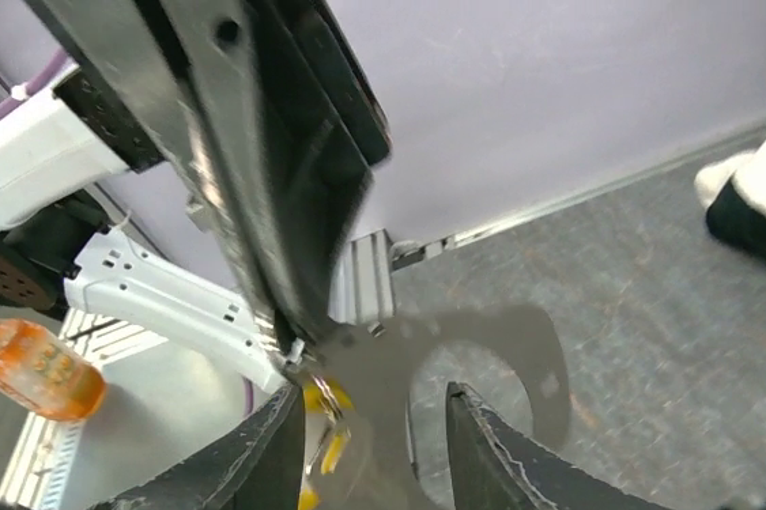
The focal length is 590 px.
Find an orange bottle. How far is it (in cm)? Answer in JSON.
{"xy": [25, 361], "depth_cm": 72.2}
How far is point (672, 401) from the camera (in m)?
0.50
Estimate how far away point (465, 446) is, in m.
0.11
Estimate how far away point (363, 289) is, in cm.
75.0
